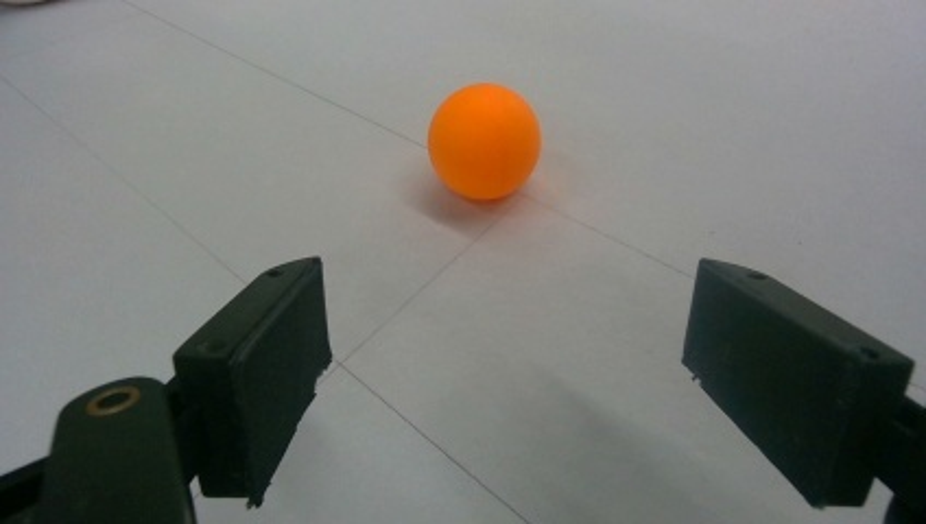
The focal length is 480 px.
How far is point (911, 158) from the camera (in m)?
0.19
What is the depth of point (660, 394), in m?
0.13
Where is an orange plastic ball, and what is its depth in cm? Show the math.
Pixel: (483, 134)
Edges: (443, 181), (524, 101)
Size in the image = √((524 - 443)² + (181 - 101)²) = 114 px
Actual size ≈ 3.8 cm
Distance = focal length · actual size / size in the image = 480 · 3.8 / 114 = 16.0 cm
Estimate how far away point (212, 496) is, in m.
0.07
